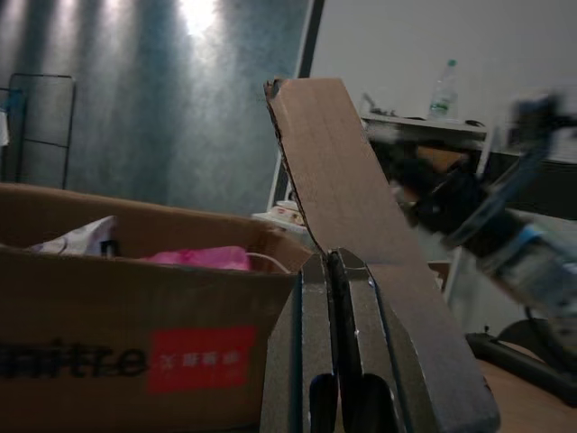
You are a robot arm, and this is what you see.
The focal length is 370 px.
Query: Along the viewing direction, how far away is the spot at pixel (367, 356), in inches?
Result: 2.6 in
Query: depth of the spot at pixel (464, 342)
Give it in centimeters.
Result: 11.5 cm
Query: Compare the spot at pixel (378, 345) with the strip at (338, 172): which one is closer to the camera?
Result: The spot at pixel (378, 345)
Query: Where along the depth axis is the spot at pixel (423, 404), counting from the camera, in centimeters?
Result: 6.2 cm
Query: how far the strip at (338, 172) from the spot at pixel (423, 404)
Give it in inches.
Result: 3.6 in
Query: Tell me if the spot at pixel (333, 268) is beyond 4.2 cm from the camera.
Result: Yes
